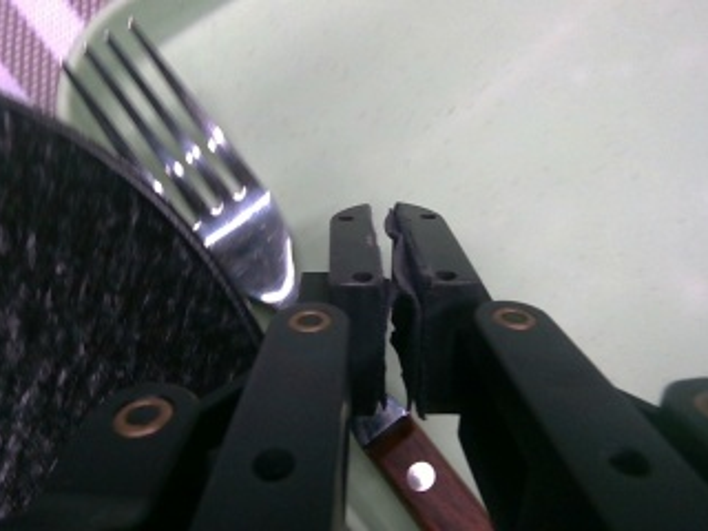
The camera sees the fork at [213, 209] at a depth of 0.119 m.
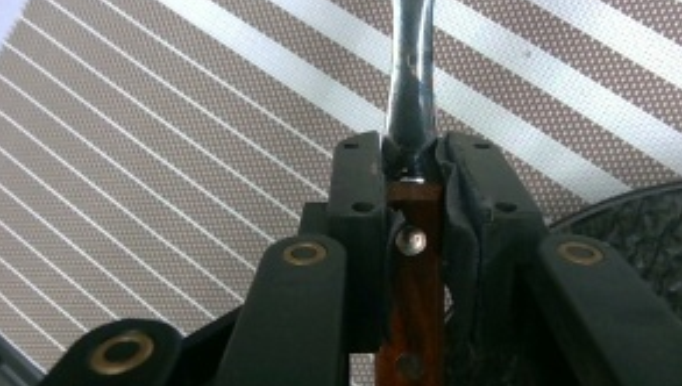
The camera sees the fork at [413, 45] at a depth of 0.101 m.
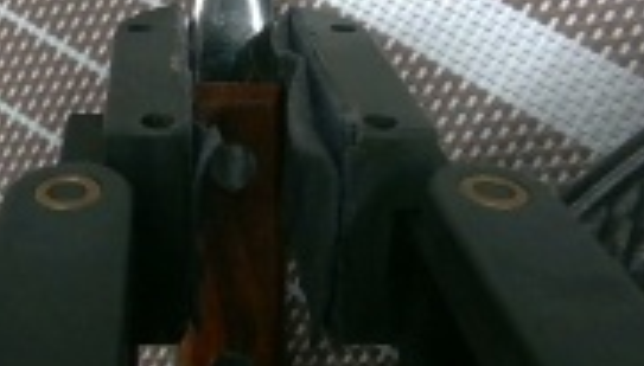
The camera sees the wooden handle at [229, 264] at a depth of 0.098 m.
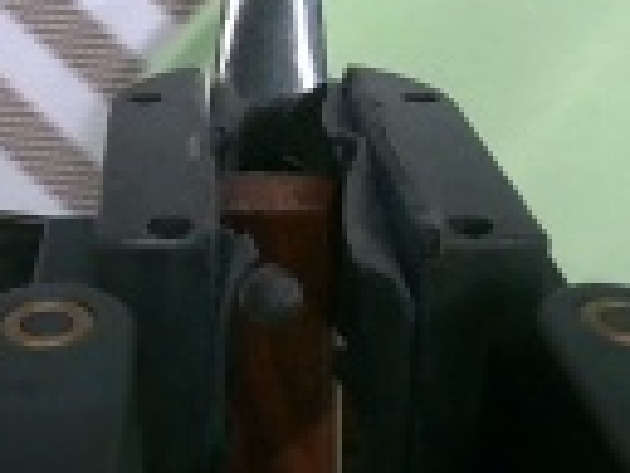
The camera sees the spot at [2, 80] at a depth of 0.217 m.
